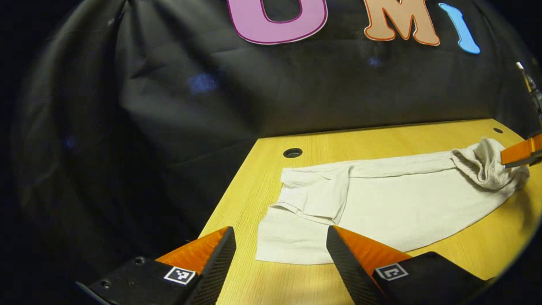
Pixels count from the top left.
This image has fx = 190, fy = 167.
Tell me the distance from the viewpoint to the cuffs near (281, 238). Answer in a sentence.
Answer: The cuffs near (281, 238) lies at roughly 23.8 centimeters from the camera.
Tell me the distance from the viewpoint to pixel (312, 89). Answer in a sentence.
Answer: Pixel (312, 89) lies at roughly 49.3 centimeters from the camera.
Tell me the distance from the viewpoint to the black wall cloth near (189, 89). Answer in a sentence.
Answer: The black wall cloth near (189, 89) lies at roughly 48.9 centimeters from the camera.
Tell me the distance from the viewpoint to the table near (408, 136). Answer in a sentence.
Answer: The table near (408, 136) lies at roughly 44.3 centimeters from the camera.
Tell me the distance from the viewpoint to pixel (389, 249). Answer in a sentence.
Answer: Pixel (389, 249) lies at roughly 8.4 centimeters from the camera.
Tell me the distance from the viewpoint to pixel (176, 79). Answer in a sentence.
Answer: Pixel (176, 79) lies at roughly 46.5 centimeters from the camera.
